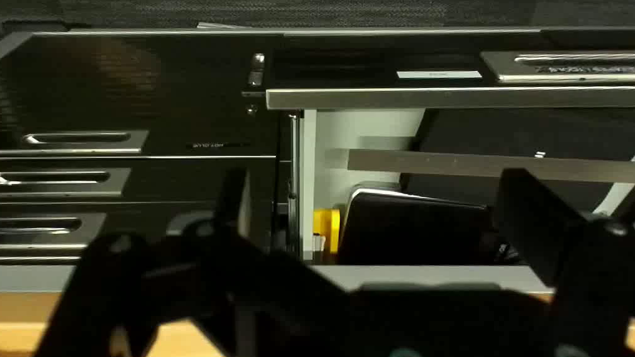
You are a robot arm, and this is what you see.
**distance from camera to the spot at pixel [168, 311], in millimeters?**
113

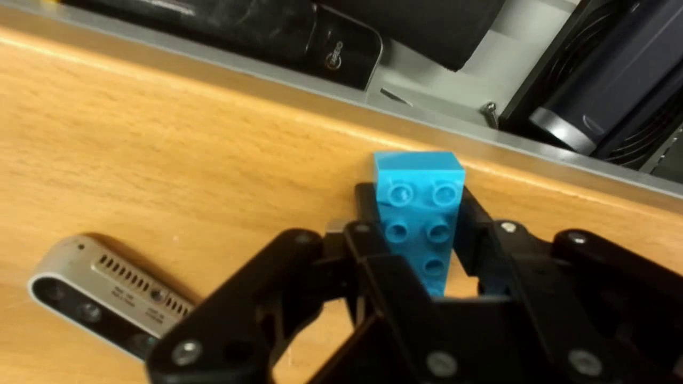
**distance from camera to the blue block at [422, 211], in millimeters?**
147

